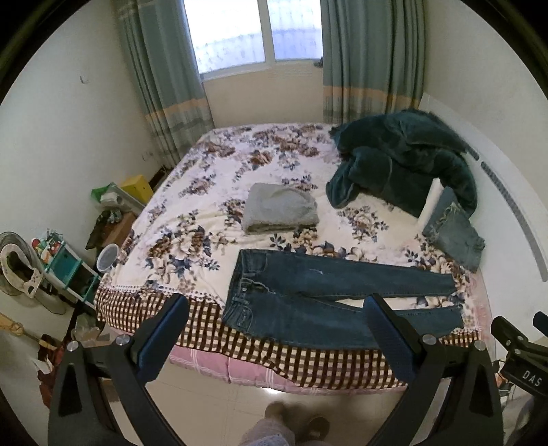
The folded grey garment at (279, 209) sits 3 ft from the camera.
The photo places the spot at (376, 111) at a depth of 5 ft.
The scene depth at the bed at (188, 246) is 3 ft.
From where the picture was taken, the spot at (252, 84) is about 5 ft away.
The distance between the lens and the spot at (191, 210) is 3 ft.
Between the spot at (376, 111) and the bed at (188, 246), the distance is 6 ft.
From the folded grey garment at (279, 209) to the spot at (306, 390) it is 2 ft.
In camera coordinates, the spot at (168, 120) has a depth of 6 ft.
